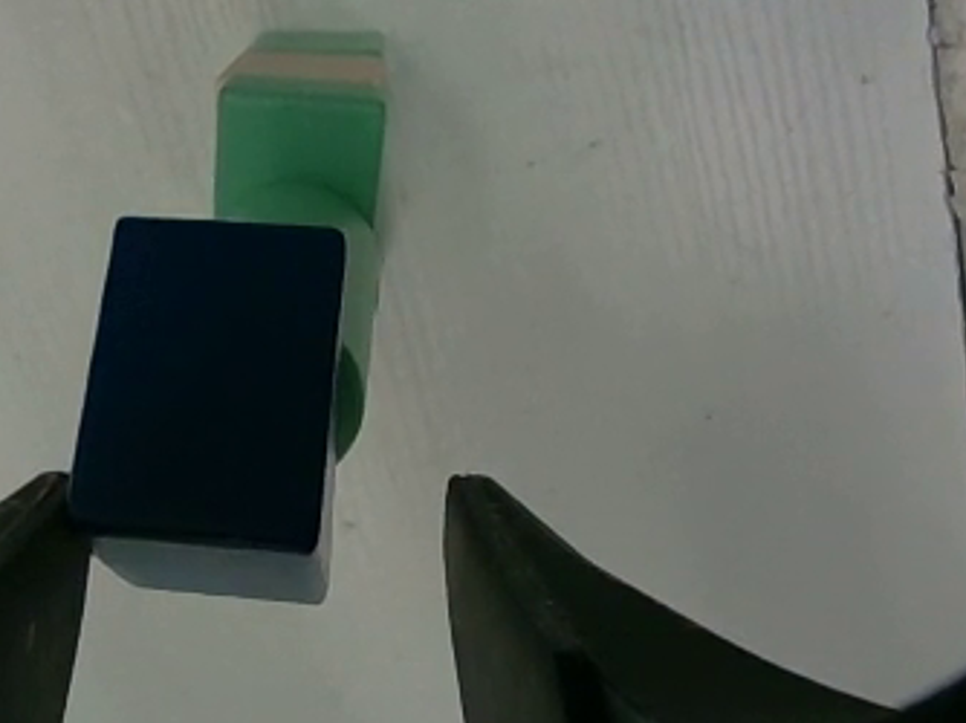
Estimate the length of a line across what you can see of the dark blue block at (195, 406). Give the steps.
Real span ≈ 3.0 cm
Opposite edges: (88, 399), (330, 415)
Apparent span = sqrt((330 - 88)^2 + (415 - 399)^2) = 243 px
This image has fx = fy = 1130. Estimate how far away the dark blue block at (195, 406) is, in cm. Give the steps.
Distance = focal length * real span / apparent span = 1130 * 3.0 / 243 = 14.0 cm
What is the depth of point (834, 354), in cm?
27.9
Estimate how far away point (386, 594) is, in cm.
32.1
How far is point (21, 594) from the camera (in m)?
0.122
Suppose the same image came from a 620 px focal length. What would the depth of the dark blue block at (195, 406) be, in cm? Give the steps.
Distance = focal length * real span / apparent span = 620 * 3.0 / 243 = 7.7 cm
